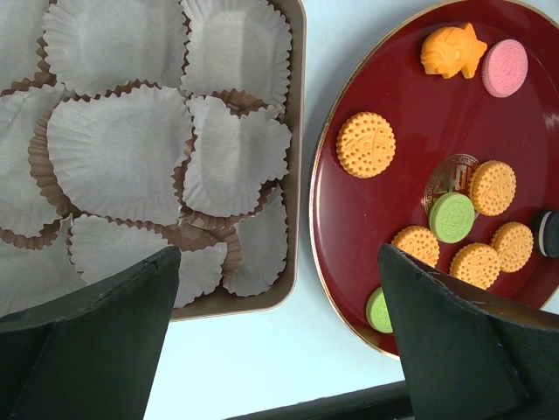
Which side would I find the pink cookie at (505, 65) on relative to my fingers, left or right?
The answer is right.
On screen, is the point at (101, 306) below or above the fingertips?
The point at (101, 306) appears below the fingertips in the picture.
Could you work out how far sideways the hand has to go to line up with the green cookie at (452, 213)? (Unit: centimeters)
14.9 centimeters right or so.
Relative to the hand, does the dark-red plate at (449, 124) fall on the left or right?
My answer: right.
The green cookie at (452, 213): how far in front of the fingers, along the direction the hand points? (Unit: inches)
Approx. 4.1 inches.
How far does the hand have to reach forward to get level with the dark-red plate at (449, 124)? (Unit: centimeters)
It's 15.6 centimeters.
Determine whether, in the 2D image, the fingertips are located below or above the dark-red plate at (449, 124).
The fingertips appear below the dark-red plate at (449, 124) in the 2D image.
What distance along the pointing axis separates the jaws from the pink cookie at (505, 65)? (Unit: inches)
Approximately 7.6 inches.
